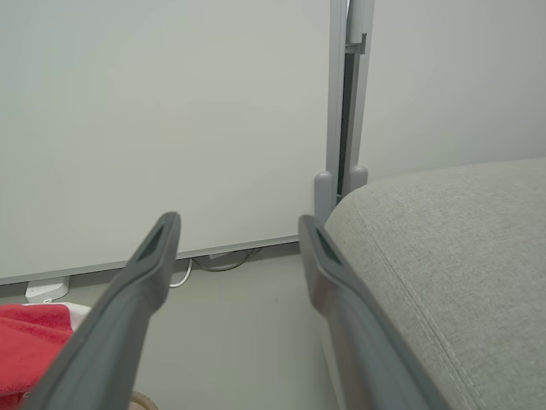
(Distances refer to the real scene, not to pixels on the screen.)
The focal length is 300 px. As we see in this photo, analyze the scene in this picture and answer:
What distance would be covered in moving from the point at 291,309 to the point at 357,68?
49.8cm

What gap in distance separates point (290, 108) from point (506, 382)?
1.651 ft

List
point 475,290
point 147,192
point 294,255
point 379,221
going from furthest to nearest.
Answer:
1. point 294,255
2. point 147,192
3. point 379,221
4. point 475,290

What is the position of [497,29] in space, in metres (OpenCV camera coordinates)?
(0.416, -0.325, 0.579)

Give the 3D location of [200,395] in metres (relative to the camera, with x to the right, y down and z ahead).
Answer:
(-0.125, 0.329, 0.499)

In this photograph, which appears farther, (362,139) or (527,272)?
(362,139)

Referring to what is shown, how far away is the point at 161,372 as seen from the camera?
53.3 centimetres

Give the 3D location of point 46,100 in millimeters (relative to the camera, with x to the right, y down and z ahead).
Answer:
(-398, -185, 484)

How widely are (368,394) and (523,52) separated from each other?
2.624 feet

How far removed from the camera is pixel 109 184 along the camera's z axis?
1.910 feet

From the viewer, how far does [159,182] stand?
0.60 meters

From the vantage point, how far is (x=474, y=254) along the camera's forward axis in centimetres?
25.8

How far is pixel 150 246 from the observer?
8.6cm

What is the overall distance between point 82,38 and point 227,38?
237mm

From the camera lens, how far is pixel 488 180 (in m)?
0.35

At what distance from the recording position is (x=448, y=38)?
57.2 cm

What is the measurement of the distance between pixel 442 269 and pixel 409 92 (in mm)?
467

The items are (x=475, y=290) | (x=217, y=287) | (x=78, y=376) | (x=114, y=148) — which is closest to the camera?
(x=78, y=376)

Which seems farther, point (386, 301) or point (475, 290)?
point (386, 301)

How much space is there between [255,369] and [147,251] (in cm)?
53.6

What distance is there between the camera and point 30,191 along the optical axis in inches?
21.88

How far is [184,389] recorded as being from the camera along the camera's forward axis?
0.51 meters
